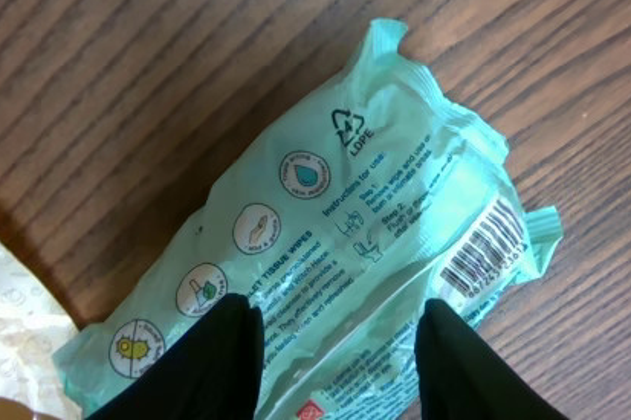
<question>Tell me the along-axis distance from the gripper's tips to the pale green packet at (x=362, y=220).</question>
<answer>2.3 centimetres</answer>
